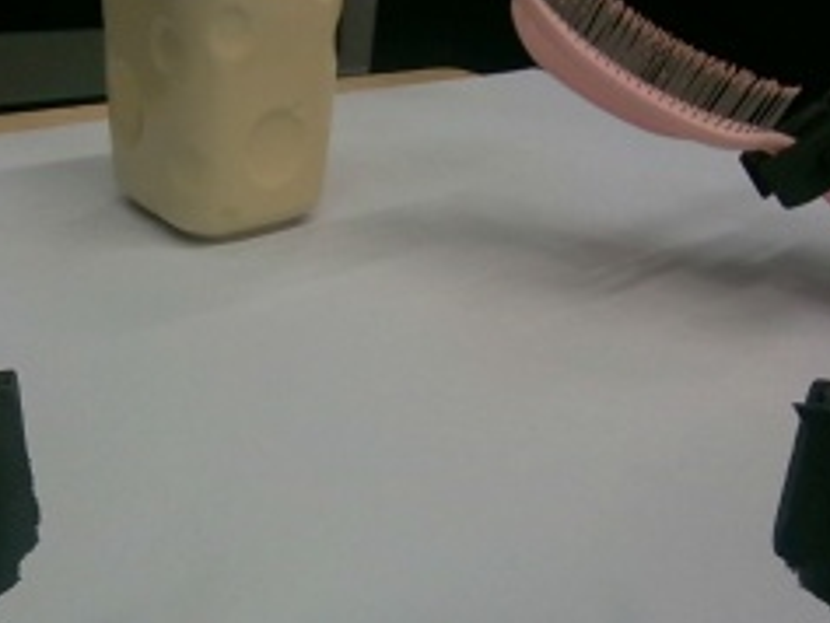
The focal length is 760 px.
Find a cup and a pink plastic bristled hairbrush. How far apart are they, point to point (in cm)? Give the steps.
Cup: at (222, 19), depth ≈ 28.4 cm
Pink plastic bristled hairbrush: at (628, 68), depth ≈ 30.4 cm
Gap across the image ≈ 16.1 cm
Depth gap = 30.4 - 28.4 = 2.0 cm
Distance = √(gap across the image² + depth gap²) = √(16.1² + 2.0²) = 16.2 cm
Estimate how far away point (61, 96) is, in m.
1.78
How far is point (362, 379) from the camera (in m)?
0.26
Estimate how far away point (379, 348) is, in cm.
28.2
